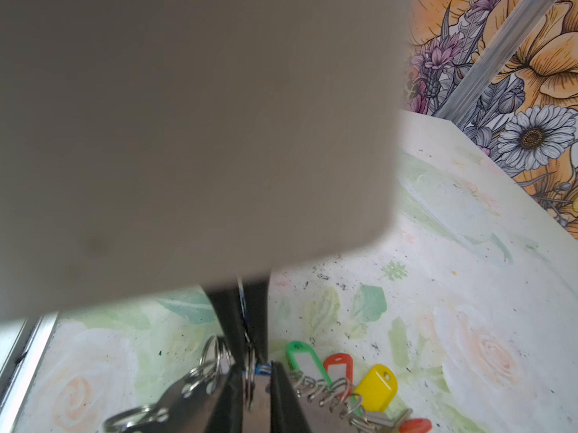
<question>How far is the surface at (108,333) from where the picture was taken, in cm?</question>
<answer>Around 16.7 cm</answer>
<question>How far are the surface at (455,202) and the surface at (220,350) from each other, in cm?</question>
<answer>Around 45.9 cm</answer>
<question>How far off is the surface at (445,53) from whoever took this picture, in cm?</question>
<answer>Around 67.6 cm</answer>
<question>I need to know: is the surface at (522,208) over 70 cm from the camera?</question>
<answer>No</answer>
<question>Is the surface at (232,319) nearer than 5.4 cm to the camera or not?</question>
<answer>No</answer>
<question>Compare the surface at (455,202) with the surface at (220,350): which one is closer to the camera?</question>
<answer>The surface at (220,350)</answer>
